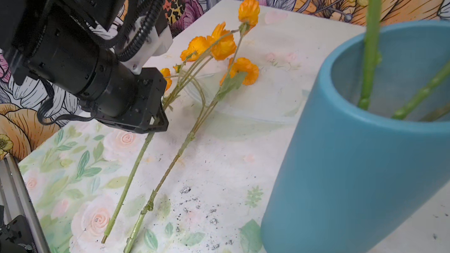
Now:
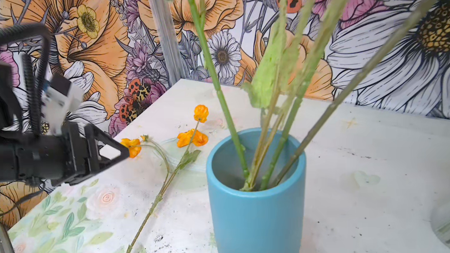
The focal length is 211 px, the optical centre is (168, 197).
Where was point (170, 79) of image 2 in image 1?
[209, 1]
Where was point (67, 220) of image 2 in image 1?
[82, 159]
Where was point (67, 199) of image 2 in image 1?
[82, 135]
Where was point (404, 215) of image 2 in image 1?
out of view
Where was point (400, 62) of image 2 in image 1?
out of view
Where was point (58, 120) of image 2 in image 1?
moved
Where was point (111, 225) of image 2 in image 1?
[131, 169]
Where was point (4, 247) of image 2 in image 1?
[15, 180]
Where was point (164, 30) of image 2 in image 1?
out of view
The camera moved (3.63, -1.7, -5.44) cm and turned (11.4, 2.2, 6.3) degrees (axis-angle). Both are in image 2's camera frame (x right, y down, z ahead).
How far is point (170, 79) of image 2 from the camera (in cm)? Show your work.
Same point in image 1: (209, 1)
Lens distortion: small, but non-square pixels can throw off triangulation
Depth: about 77.9 cm
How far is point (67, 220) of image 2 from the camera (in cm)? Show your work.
Same point in image 1: (82, 159)
Lens distortion: small
With the camera's turn undone = (82, 159) rotated by (-11.4, -2.2, -6.3) degrees = (72, 211)
Shift in y = 211 - 220 = -9 px, too small to triangulate
Depth: about 51.2 cm
